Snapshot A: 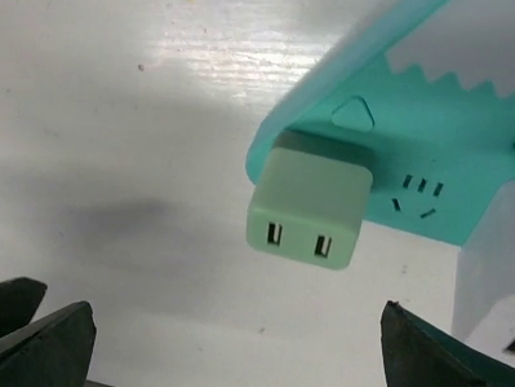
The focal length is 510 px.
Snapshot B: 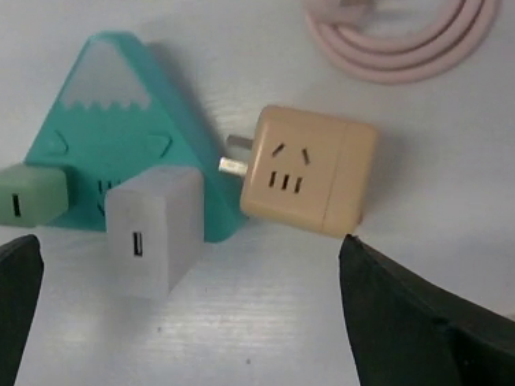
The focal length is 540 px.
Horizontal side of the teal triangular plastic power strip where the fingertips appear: right
